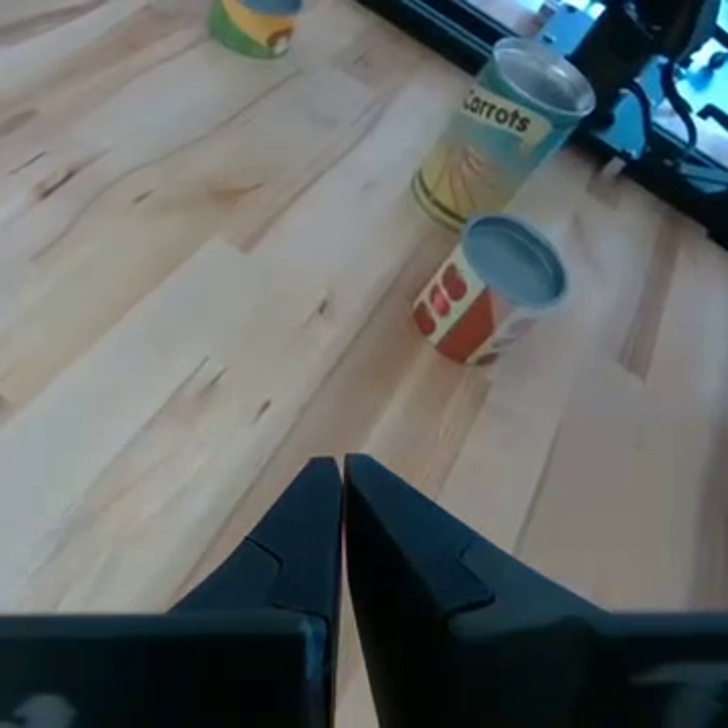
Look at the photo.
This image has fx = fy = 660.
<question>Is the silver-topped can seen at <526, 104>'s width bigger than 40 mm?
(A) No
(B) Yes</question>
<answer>B</answer>
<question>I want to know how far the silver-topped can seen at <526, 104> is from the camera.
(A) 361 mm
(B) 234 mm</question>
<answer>A</answer>
